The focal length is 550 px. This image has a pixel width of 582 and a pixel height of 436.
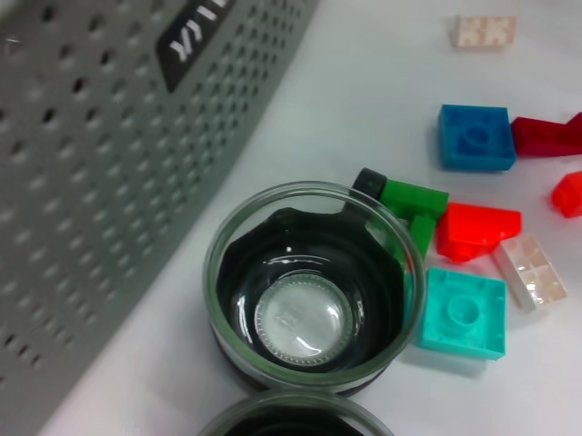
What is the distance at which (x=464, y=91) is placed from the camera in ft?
0.961

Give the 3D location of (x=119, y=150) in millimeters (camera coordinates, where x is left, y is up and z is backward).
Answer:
(46, 20, -155)

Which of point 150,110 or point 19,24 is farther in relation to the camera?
point 150,110

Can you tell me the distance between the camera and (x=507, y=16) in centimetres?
30.3

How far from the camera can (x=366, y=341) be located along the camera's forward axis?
218 millimetres

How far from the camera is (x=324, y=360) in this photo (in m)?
0.221

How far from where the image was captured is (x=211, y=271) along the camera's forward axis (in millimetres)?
192

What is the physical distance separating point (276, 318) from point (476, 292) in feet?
0.269

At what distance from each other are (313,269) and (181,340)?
0.201 feet

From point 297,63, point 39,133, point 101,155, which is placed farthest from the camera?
point 297,63

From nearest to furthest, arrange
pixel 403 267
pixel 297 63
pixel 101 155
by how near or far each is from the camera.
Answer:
pixel 101 155 → pixel 403 267 → pixel 297 63

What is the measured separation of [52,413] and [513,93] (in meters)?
0.262

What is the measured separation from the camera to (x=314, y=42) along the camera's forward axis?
1.001 feet

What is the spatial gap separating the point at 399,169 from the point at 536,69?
0.105 m

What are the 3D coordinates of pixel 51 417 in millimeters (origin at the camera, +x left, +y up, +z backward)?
(84, -71, -202)

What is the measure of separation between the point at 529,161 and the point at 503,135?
0.066 ft

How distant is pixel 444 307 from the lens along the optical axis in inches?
8.84

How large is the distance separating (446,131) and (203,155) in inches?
4.91

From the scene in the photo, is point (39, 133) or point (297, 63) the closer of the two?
point (39, 133)

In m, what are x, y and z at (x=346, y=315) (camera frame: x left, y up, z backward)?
(-0.025, -0.039, -0.229)

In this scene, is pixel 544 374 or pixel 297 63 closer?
pixel 544 374

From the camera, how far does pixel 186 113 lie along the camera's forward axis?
18.2 centimetres

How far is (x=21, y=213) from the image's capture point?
0.130 meters
